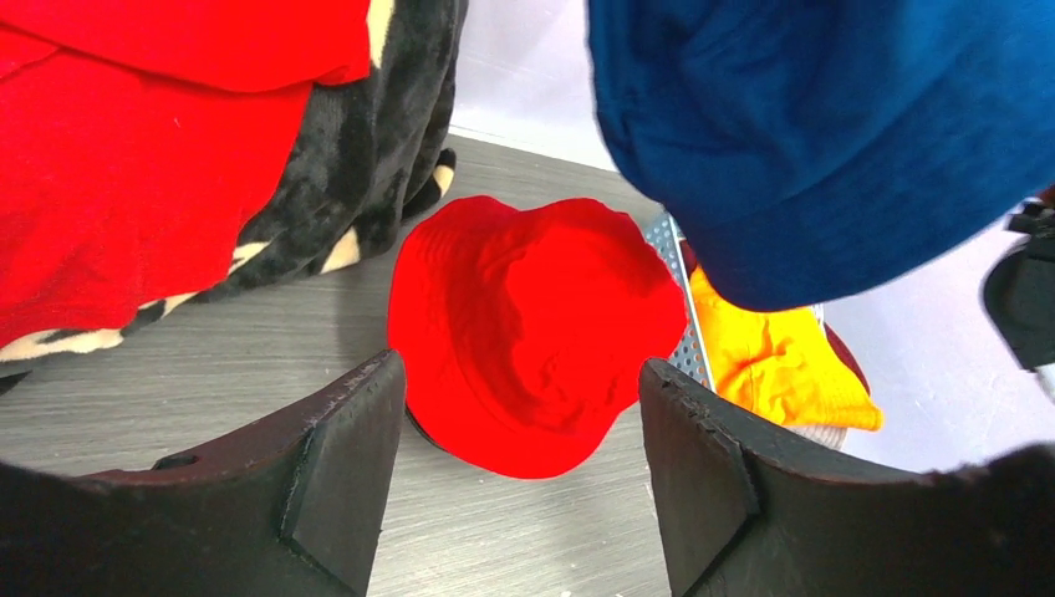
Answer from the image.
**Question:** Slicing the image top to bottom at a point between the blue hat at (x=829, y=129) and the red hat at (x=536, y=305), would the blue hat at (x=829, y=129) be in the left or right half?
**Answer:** Right

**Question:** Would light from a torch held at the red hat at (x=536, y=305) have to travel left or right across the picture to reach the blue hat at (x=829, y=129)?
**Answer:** Right

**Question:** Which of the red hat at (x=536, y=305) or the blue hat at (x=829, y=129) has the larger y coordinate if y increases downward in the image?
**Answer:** The red hat

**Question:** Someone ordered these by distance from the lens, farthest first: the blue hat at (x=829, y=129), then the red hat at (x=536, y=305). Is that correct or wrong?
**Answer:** Wrong

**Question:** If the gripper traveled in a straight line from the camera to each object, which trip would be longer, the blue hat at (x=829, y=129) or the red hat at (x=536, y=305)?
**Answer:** The red hat

